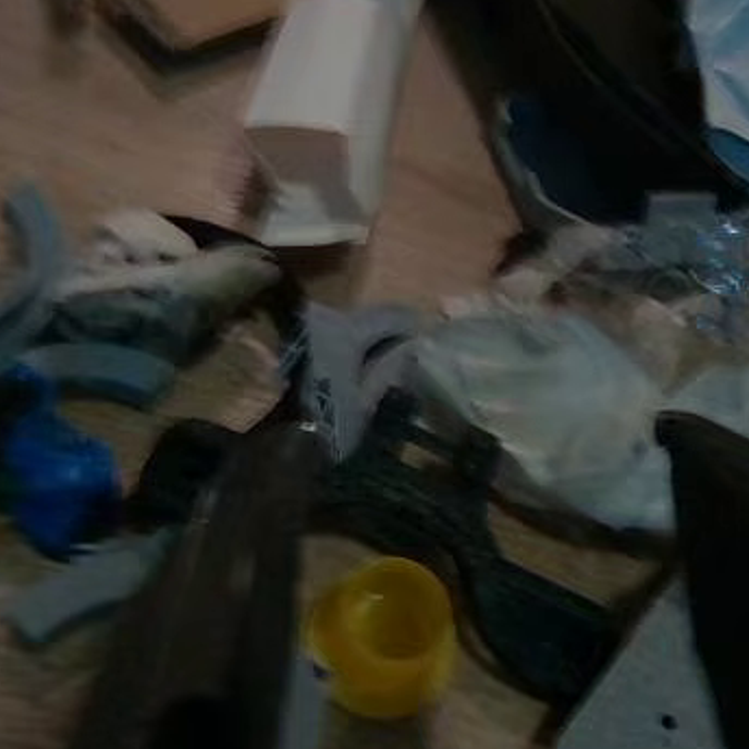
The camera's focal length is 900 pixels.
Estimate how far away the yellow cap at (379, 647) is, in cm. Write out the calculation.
Actual size: about 3.0 cm
Endpoints: (379, 558), (379, 719)
Size in the image = 719 - 558 = 161 px
Distance from the camera = focal length * actual size / size in the image = 900 * 3.0 / 161 = 16.8 cm
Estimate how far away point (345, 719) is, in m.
0.173
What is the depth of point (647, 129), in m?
0.250
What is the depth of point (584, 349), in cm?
20.9
